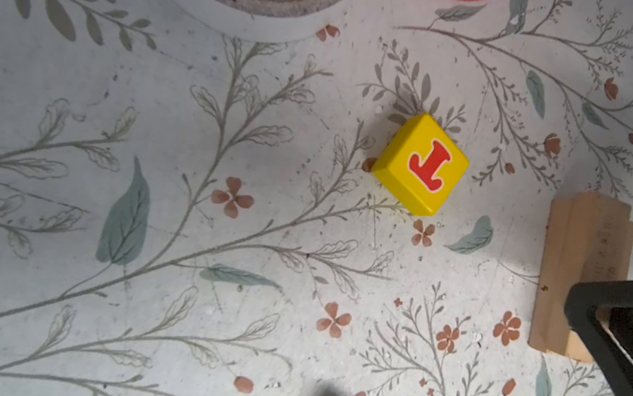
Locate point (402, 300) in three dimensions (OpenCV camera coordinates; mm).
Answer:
(40, 44, 187)

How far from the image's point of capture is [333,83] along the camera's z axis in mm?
184

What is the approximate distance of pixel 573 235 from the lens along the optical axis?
0.19 meters

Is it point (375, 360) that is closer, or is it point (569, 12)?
point (375, 360)

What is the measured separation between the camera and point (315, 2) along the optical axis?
0.16 m

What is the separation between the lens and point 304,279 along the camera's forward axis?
0.584 feet

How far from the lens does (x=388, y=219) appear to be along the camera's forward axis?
187 millimetres

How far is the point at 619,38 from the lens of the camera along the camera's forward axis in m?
0.22

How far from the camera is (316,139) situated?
0.18 m

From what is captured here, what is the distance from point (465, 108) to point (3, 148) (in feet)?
0.58

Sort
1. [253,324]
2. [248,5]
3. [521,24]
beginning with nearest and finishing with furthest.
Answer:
[248,5] → [253,324] → [521,24]

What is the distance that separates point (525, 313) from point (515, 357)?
0.02 metres

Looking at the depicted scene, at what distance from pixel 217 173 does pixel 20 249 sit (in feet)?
0.21

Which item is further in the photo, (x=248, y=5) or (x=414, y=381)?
(x=414, y=381)

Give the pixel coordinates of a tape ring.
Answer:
(250, 12)

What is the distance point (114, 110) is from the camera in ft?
0.54

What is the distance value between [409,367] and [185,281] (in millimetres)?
103

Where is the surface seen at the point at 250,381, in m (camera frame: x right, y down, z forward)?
(-0.025, 0.070, 0.172)
